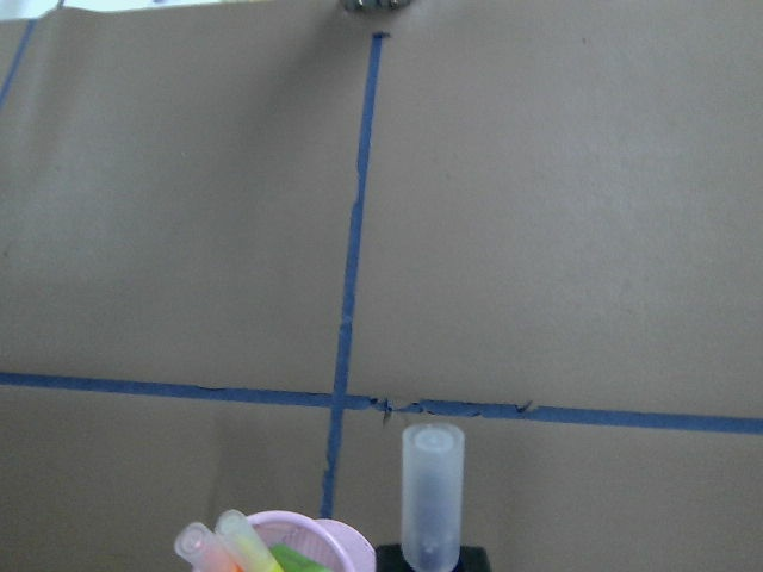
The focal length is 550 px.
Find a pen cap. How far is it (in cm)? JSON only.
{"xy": [433, 446], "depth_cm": 14.2}
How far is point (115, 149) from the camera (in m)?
0.522
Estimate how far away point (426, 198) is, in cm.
44.7
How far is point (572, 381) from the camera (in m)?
0.374
